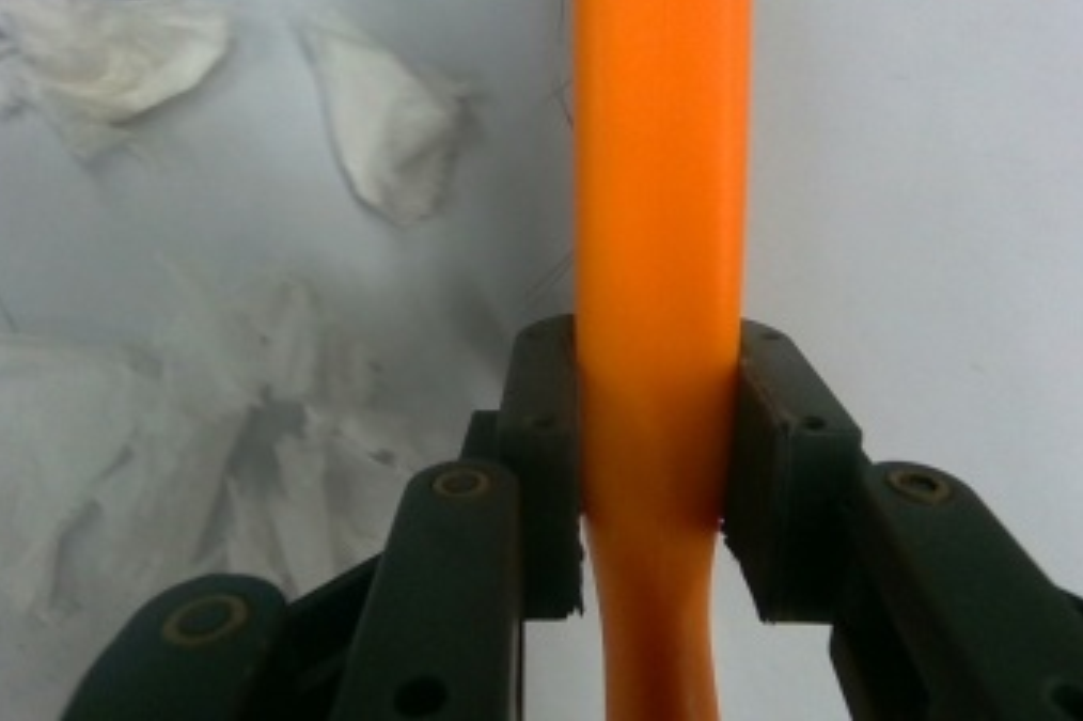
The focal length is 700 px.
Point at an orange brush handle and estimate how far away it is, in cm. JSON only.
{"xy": [664, 1], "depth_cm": 7.8}
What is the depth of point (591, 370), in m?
0.090
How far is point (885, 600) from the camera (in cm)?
6.2
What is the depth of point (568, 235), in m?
0.160
